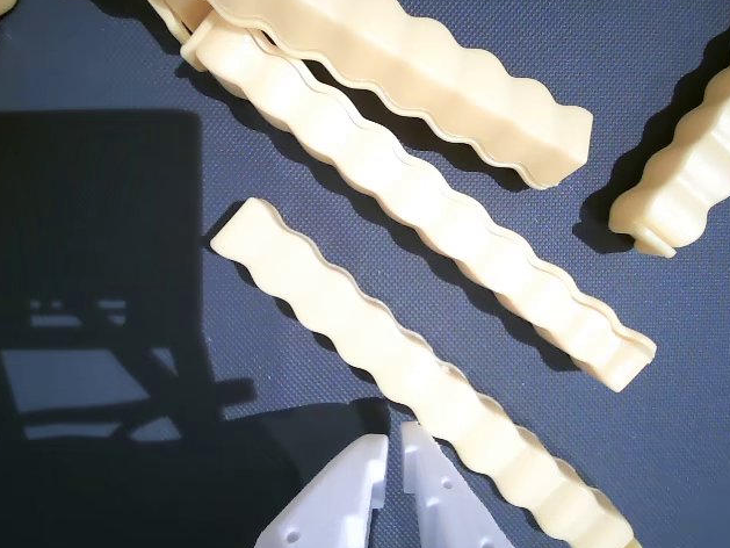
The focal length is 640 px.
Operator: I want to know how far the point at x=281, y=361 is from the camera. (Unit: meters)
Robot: 0.115 m.
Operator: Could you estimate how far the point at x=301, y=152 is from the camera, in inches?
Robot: 4.3 in.
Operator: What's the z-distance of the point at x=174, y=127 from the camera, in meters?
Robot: 0.107 m.
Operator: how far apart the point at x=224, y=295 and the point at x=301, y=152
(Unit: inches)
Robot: 1.1 in.
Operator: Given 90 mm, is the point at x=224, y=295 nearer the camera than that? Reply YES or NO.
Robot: NO.
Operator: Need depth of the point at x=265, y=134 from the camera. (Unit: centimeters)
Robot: 10.8 cm.
